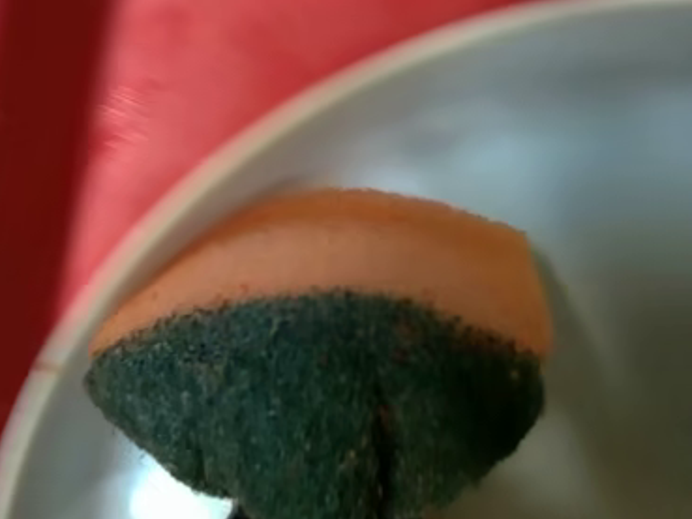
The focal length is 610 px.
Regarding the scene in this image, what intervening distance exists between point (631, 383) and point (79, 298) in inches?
3.49

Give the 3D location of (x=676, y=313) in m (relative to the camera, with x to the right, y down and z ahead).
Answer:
(0.051, 0.008, 0.094)

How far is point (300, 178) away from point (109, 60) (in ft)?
0.117

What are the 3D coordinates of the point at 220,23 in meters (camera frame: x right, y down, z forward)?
(-0.019, -0.036, 0.092)

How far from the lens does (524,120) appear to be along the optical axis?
85 mm

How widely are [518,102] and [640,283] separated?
34mm

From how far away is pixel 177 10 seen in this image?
0.091 metres

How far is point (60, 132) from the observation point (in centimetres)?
9.4

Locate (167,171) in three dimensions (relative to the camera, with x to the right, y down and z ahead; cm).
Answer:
(-2.8, -1.4, 9.5)

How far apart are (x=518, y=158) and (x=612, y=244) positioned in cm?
2.0

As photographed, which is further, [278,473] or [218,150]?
[218,150]

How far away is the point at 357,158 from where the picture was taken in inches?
3.42

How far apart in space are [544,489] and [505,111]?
60 millimetres

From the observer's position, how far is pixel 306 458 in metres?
0.064

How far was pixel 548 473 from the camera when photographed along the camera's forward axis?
9.8 centimetres

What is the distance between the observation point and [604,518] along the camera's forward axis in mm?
101

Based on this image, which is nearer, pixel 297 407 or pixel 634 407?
pixel 297 407

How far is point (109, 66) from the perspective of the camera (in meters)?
0.093

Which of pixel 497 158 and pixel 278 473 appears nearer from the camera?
pixel 278 473

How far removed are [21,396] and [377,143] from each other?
72 millimetres

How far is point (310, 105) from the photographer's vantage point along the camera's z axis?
0.297 feet
